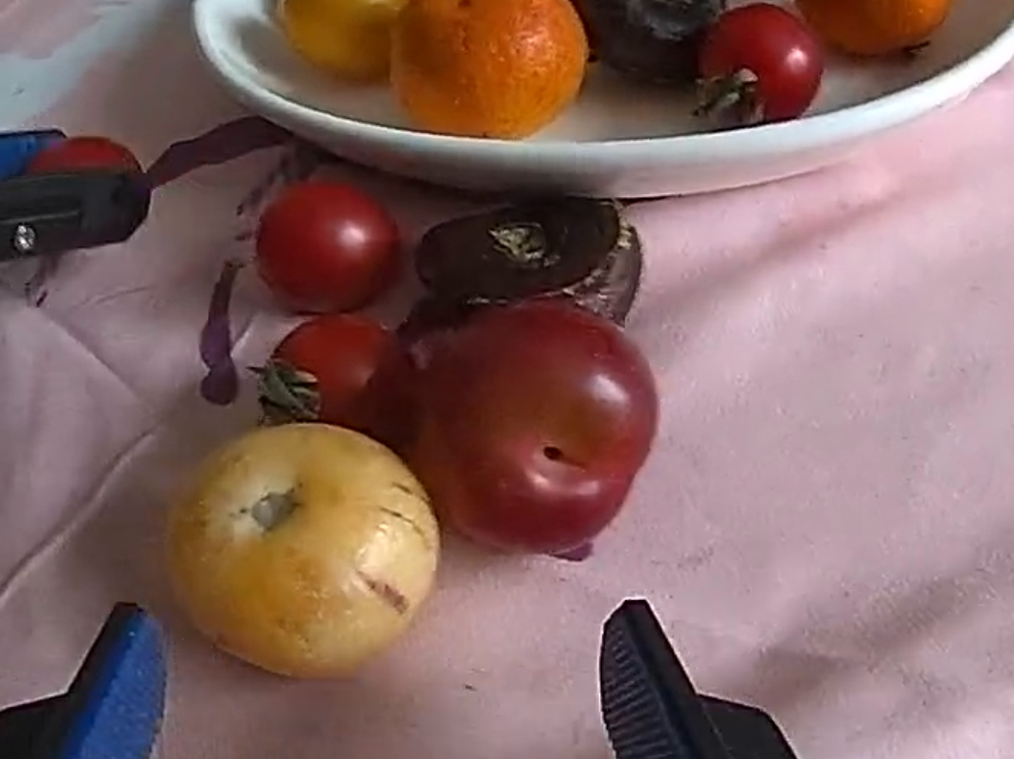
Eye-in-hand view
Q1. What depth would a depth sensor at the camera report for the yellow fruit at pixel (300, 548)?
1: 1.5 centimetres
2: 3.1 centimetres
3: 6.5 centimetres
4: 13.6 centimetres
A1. 4

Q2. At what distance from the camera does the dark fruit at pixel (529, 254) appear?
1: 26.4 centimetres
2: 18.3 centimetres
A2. 2

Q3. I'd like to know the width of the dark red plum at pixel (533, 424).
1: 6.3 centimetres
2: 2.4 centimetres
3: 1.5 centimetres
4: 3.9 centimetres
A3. 4

